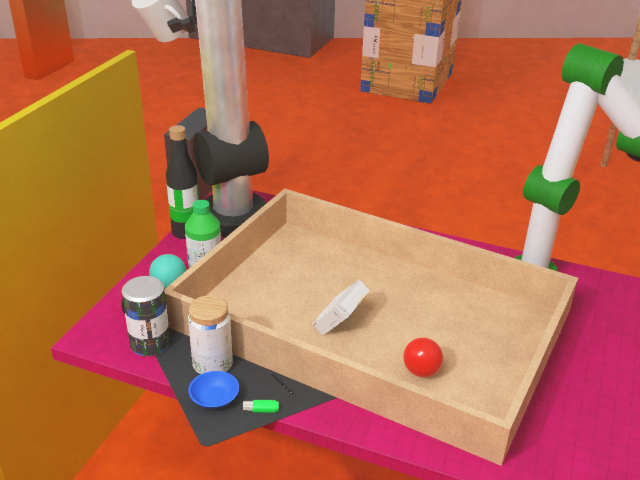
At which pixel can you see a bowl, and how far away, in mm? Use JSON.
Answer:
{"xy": [213, 389], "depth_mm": 1188}

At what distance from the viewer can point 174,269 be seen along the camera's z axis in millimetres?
1362

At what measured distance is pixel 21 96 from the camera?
3599mm

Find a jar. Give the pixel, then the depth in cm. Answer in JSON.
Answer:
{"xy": [210, 334], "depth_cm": 116.1}

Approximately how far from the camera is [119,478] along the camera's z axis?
5.916 ft

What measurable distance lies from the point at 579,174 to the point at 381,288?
1.957 m

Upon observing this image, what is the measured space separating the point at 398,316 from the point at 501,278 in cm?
21.1

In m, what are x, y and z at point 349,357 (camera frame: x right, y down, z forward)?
(0.049, 0.194, 1.257)

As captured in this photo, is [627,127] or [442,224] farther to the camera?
[442,224]

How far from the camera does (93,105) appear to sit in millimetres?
1547

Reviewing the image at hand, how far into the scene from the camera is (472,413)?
1064 mm

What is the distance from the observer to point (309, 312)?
135.1 centimetres

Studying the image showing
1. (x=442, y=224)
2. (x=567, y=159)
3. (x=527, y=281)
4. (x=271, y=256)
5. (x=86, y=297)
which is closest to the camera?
(x=567, y=159)

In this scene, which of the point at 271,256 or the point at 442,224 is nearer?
the point at 271,256

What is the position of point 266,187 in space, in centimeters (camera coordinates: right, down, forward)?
(-20.7, -20.3, 294.8)

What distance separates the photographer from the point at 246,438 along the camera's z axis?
75.30 inches

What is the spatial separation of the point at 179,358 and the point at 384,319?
360 millimetres

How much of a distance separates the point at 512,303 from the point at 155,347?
2.093 feet

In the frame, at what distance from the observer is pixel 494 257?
4.538 ft
